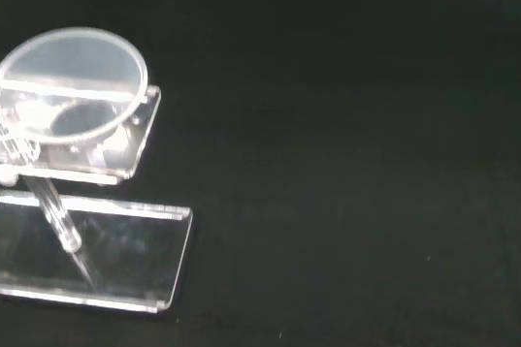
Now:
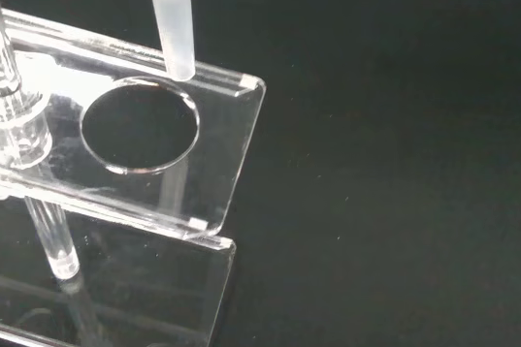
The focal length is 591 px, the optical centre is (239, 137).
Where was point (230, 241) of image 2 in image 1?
[188, 211]
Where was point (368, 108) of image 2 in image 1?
[291, 101]
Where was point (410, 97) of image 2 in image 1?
[324, 88]
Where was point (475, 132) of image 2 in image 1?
[374, 106]
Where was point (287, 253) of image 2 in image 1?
[232, 212]
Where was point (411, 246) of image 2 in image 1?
[324, 195]
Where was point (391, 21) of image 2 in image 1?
[308, 33]
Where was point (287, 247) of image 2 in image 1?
[232, 209]
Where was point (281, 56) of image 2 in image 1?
[223, 73]
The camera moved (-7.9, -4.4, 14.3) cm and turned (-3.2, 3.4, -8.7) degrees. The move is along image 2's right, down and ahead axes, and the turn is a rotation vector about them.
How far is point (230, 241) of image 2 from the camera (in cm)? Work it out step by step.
Match in image 1: (188, 211)
Lens distortion: small
With the camera's turn undone = (188, 211) rotated by (3.2, -3.4, 8.7) degrees = (145, 167)
Parallax in x = 145 − 230 = -85 px
Pixels from centre = 145 − 239 = -94 px
Depth = (focal length × move right − pixels from centre × move ahead) ÷ parallax = (591 × (-7.9) − (-94) × 14.3) ÷ (-85) = (-4668.9 − (-1344.2)) ÷ (-85) = -3324.7 ÷ (-85) = 39.1 cm
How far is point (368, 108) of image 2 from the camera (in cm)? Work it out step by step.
Match in image 1: (291, 101)
Lens distortion: small
With the camera's turn undone = (291, 101) rotated by (3.2, -3.4, 8.7) degrees = (263, 74)
Parallax in x = 263 − 368 = -105 px
Pixels from centre = 263 − 239 = 24 px
Depth = (focal length × move right − pixels from centre × move ahead) ÷ parallax = (591 × (-7.9) − 24 × 14.3) ÷ (-105) = (-4668.9 − 343.2) ÷ (-105) = -5012.1 ÷ (-105) = 47.7 cm
